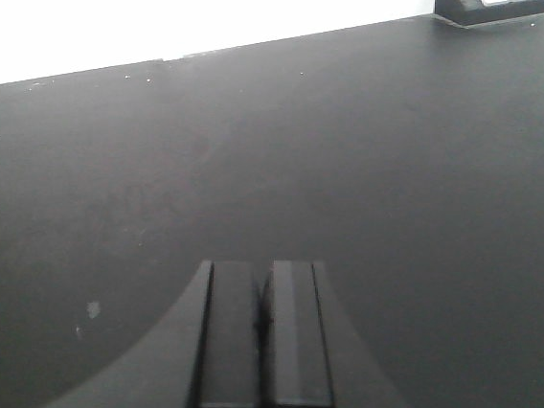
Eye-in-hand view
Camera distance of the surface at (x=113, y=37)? 29.7 in
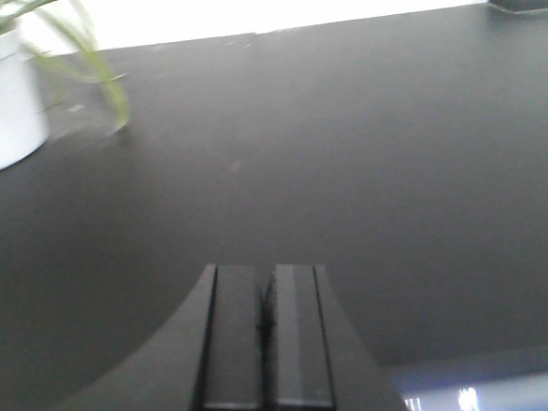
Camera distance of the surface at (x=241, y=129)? 20.4 in
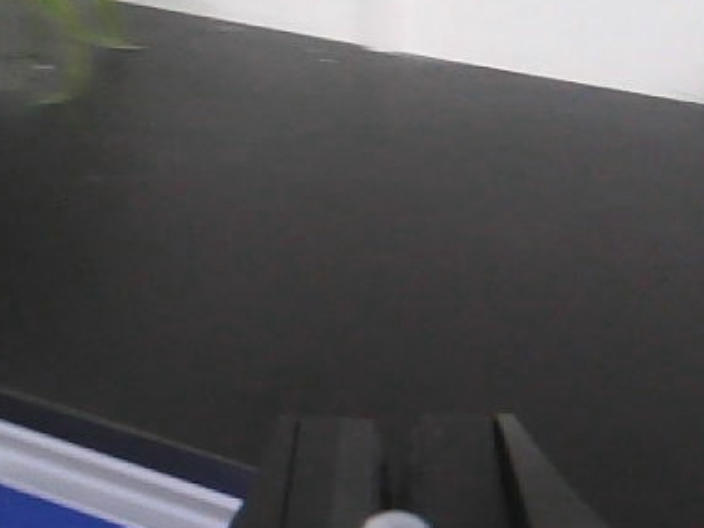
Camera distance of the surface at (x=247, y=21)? 46.0 in
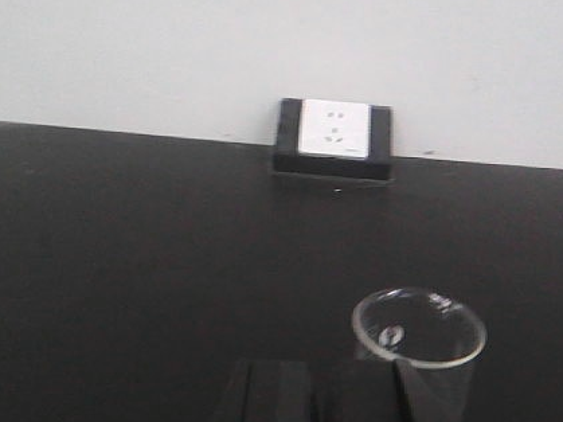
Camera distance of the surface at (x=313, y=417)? 4.0 in
